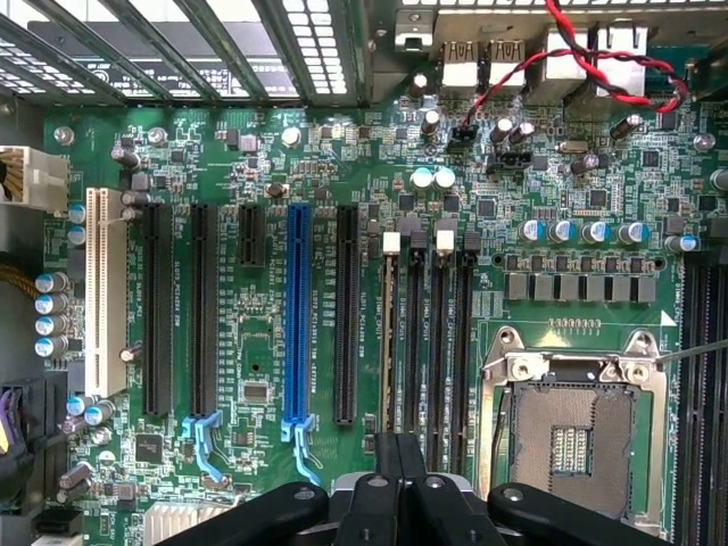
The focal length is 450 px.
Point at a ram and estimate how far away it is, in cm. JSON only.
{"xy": [390, 340], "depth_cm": 18.8}
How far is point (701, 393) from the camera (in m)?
0.182
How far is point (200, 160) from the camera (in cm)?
19.4
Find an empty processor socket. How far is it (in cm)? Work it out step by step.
Position in the image: (575, 438)
Edges: (514, 447), (628, 452)
Size in the image = √((628 - 514)² + (452 - 447)²) = 114 px
True size ≈ 4.7 cm
Depth = focal length · true size / size in the image = 450 · 4.7 / 114 = 18.6 cm
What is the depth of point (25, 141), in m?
0.193
